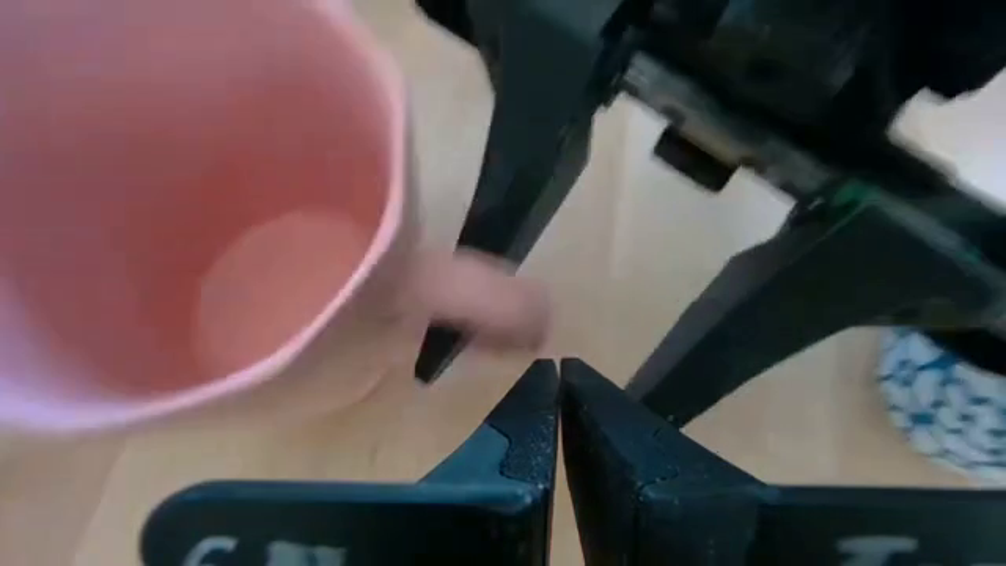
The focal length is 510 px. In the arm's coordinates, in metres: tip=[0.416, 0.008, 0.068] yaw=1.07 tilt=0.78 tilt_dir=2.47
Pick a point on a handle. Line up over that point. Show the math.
Handle: pixel (491, 307)
Spot straight below the gripper: (505, 428)
Offset right in the picture ≈ -0.015 m
Offset up in the picture ≈ 0.011 m
Picture right, in the arm's axes = (cos(yaw), sin(yaw)) = (cos(1.07), sin(1.07)) = (0.480, 0.877)
Picture up, in the arm's axes = (-sin(yaw), cos(yaw)) = (-0.877, 0.480)
Move = offset right × picture right + offset up × picture up = -0.015 × (0.480, 0.877) + 0.011 × (-0.877, 0.480) = (-0.017, -0.008) m
New position = tip + move = (0.416, 0.008) + (-0.017, -0.008) = (0.399, 0.000) m
Distance to move = √((-0.017)² + (-0.008)²) = 0.019 m
Lined up already (within 0.02 m)? 0.019 < 0.02, so yes
